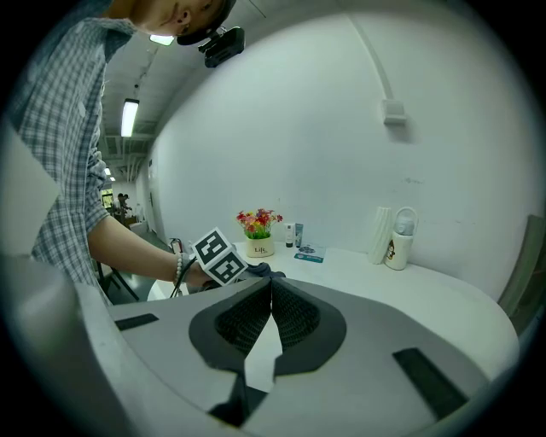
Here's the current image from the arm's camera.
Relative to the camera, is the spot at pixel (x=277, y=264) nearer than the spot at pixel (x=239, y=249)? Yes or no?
Yes
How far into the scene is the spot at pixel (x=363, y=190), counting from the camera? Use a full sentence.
Seen from the camera, the spot at pixel (x=363, y=190) lies at a depth of 443 millimetres.
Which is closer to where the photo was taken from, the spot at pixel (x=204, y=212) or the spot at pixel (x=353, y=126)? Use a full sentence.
From the camera's viewpoint, the closer of the spot at pixel (x=204, y=212) and the spot at pixel (x=353, y=126) is the spot at pixel (x=353, y=126).
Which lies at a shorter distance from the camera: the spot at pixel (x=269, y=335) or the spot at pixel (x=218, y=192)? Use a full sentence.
Of the spot at pixel (x=269, y=335) and the spot at pixel (x=218, y=192), the shallower in depth is the spot at pixel (x=269, y=335).
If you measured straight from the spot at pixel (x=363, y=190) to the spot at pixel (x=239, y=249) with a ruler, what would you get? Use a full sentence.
Between the spot at pixel (x=363, y=190) and the spot at pixel (x=239, y=249), the distance is 590 millimetres.
